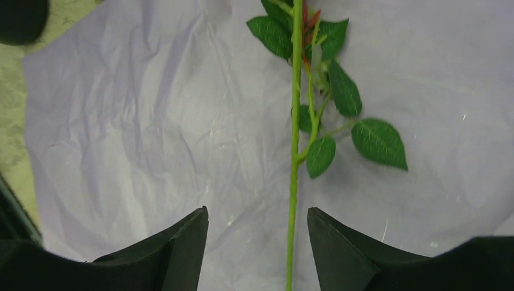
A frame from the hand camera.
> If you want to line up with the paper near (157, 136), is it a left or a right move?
left
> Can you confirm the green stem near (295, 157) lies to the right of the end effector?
Yes
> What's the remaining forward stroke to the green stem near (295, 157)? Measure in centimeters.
6.1
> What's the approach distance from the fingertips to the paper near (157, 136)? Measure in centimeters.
11.6
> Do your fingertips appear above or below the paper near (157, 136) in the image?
Below
